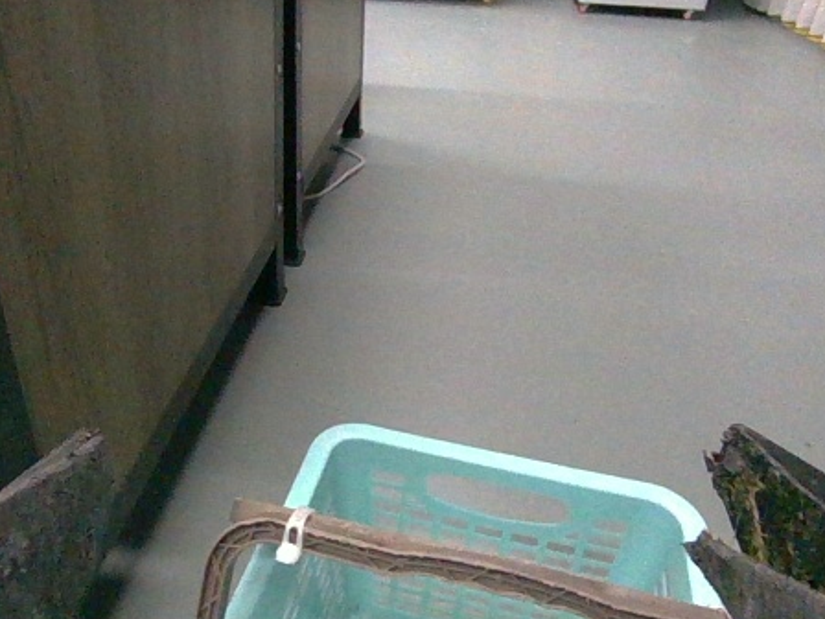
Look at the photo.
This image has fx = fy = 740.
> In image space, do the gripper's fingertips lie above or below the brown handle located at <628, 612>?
above
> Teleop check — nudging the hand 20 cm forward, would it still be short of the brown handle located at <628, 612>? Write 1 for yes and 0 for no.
0
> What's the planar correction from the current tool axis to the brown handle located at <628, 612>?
11.7 cm right; 20.5 cm down
